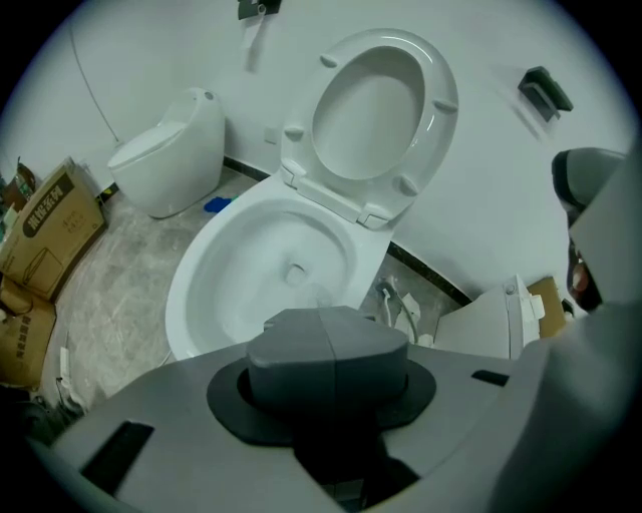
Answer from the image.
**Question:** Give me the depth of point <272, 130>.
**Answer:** 640 mm

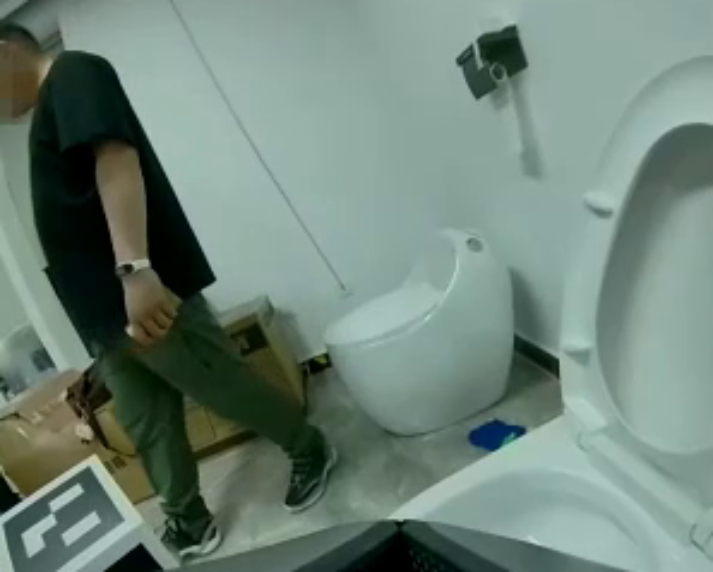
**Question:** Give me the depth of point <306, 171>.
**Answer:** 1924 mm

